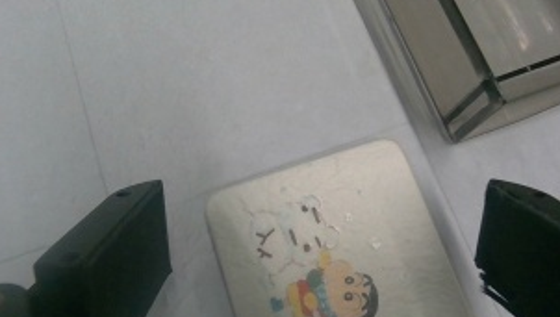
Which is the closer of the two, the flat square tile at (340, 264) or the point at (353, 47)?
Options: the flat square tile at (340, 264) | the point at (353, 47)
the flat square tile at (340, 264)
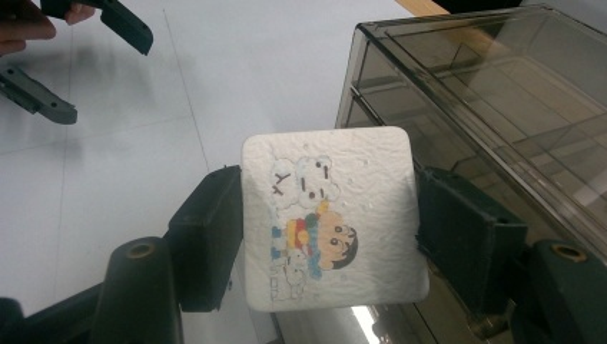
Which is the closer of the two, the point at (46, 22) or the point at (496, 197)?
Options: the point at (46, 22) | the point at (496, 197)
the point at (496, 197)
